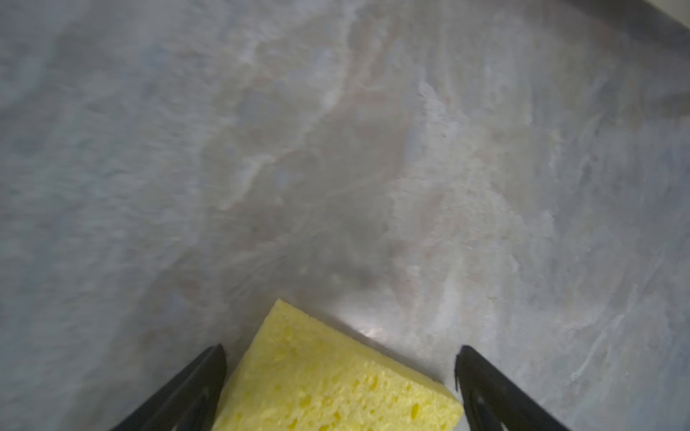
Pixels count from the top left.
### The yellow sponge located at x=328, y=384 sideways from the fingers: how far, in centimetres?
Left: 0.4 centimeters.

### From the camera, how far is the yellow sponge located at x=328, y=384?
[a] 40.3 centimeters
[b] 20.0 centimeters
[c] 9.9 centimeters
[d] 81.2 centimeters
[c] 9.9 centimeters

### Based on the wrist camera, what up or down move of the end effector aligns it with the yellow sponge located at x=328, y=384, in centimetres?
Down: 1.3 centimeters.

